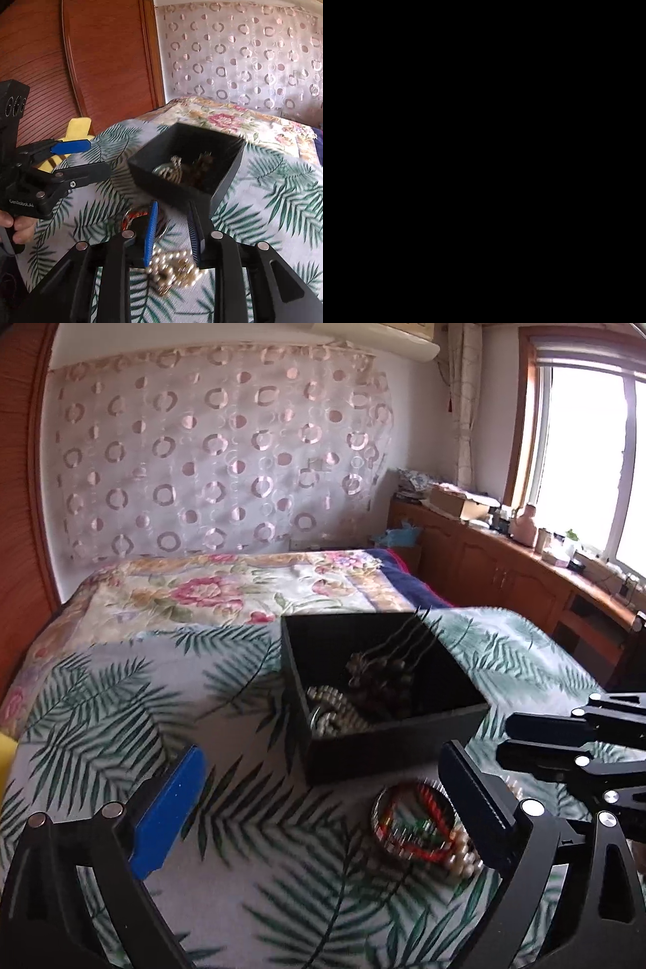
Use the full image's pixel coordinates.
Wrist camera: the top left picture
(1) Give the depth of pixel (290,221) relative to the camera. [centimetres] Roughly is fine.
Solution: Looks like 14 cm.
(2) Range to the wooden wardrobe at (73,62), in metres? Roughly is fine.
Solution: Somewhere near 0.64 m.
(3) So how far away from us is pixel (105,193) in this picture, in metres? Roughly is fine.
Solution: Around 0.24 m.
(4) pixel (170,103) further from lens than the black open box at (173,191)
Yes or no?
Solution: Yes
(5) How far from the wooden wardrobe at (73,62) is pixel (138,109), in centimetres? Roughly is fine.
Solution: About 69 cm, straight-line.
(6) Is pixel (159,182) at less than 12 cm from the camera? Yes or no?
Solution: No
